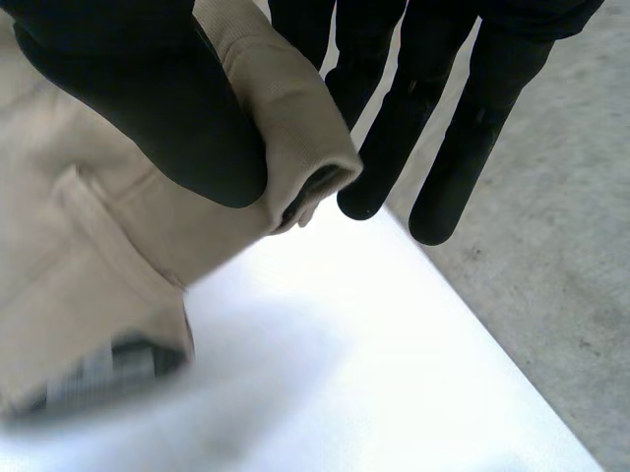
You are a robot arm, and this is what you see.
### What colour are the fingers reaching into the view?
The fingers are black.

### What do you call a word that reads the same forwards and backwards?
It is called a palindrome.

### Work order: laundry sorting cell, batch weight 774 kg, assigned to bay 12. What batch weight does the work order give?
The batch weight is 774 kg.

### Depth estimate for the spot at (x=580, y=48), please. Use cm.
52.2

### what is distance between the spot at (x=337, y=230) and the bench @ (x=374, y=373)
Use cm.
23.9

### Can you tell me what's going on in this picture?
A robotic hand with several rounded fingers is reaching over a piece of fabric that looks like clothing. The fabric rests on a smooth, bright surface, and a speckled floor can be seen beyond its edge.

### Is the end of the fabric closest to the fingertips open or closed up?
It is open, with a dark gap visible inside.

